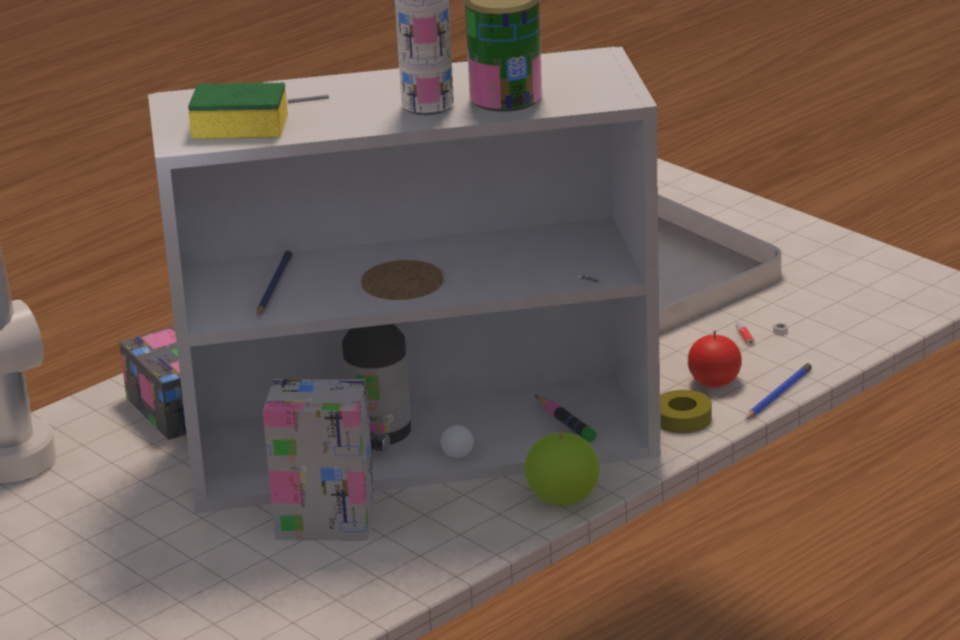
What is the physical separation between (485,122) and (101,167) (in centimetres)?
279.5

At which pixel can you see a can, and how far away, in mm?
(503, 53), 2448 mm

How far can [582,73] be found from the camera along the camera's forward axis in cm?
256.3

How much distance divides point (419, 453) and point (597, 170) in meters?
0.362

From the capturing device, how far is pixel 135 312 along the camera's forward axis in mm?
4540

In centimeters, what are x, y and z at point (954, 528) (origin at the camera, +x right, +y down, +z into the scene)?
(72.4, 31.8, 377.4)

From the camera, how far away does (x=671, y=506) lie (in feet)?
12.683

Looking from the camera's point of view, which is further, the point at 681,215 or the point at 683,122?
the point at 683,122

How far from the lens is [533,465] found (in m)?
2.557

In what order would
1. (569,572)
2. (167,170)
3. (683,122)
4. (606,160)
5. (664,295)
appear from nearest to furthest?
(167,170), (606,160), (664,295), (569,572), (683,122)

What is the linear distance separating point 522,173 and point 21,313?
1.825 ft

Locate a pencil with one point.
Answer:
(779, 390)

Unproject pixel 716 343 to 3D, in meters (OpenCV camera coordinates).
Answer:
(0.265, 0.026, 2.770)

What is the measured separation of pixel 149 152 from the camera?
5.196 meters

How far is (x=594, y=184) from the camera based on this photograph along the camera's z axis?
2690mm

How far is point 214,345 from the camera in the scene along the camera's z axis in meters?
2.705

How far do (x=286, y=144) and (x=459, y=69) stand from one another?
9.71 inches

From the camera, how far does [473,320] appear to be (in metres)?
2.742

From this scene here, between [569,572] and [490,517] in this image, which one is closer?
[490,517]
